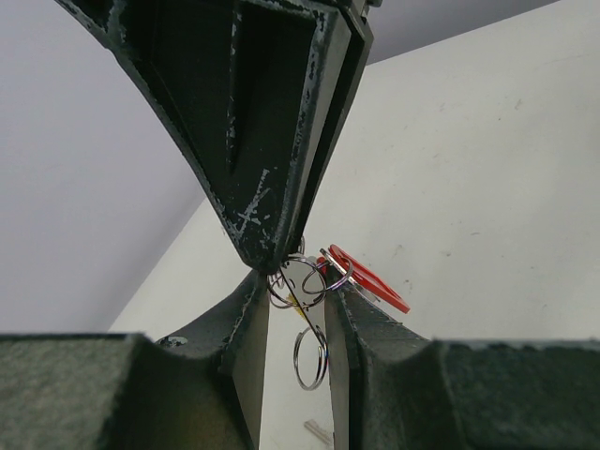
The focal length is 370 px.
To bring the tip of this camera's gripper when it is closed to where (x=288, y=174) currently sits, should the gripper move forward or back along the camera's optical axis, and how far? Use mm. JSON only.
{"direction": "back", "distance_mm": 44}

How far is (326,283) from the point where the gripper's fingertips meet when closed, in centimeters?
1.6

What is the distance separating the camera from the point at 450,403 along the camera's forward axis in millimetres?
34

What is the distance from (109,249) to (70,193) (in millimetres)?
110

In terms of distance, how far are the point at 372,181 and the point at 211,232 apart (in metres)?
0.29

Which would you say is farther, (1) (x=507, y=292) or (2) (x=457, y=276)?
(2) (x=457, y=276)

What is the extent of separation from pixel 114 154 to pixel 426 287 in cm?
56.0

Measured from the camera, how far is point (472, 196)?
1.147 ft

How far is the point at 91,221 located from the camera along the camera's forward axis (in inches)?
23.88

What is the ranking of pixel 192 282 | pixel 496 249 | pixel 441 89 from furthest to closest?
pixel 192 282 > pixel 441 89 > pixel 496 249

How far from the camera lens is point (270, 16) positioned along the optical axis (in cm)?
8.9

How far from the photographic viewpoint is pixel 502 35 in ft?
1.61

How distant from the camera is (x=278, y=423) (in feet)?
1.03

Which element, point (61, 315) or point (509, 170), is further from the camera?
point (61, 315)

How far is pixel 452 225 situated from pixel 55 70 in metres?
0.62

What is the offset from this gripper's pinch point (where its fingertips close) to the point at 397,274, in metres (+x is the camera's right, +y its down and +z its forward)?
(0.090, 0.024, 0.194)

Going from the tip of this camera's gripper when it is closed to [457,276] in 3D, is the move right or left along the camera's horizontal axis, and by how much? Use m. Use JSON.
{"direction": "right", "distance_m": 0.132}

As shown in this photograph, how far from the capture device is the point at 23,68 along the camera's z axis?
539mm

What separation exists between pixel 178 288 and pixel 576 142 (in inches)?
20.35

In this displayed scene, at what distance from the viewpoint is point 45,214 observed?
0.56 meters

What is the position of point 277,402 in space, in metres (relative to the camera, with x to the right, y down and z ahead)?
(-0.021, 0.156, 0.329)

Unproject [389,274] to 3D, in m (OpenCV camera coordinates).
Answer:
(0.085, 0.043, 0.349)

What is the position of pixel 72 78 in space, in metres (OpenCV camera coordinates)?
(-0.365, -0.241, 0.583)

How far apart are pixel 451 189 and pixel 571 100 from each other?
0.14 meters

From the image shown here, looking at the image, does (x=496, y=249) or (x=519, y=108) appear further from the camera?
(x=519, y=108)

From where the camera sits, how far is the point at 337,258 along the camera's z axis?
146mm

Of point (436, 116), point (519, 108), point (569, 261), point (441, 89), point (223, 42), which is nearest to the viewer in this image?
point (223, 42)
